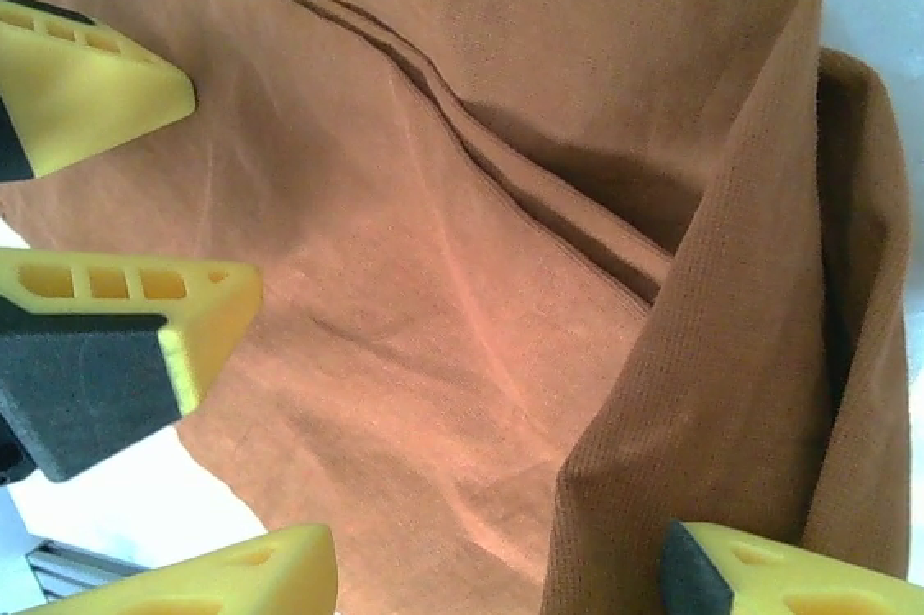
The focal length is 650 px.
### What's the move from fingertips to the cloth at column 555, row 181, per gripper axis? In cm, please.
1.3 to the right, 3.4 up, 8.1 forward

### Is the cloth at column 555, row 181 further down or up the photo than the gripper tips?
up

